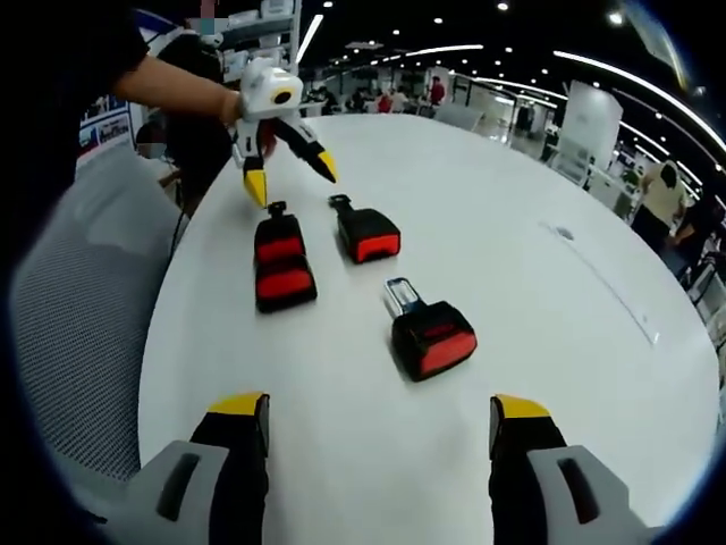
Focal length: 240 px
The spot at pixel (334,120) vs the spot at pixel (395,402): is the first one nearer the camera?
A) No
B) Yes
A)
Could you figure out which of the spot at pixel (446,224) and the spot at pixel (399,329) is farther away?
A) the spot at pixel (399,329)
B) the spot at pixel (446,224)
B)
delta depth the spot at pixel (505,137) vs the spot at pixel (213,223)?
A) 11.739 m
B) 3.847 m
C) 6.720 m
B)
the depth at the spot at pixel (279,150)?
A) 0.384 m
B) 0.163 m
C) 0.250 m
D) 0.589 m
D)
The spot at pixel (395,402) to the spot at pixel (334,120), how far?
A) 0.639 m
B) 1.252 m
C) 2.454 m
B)
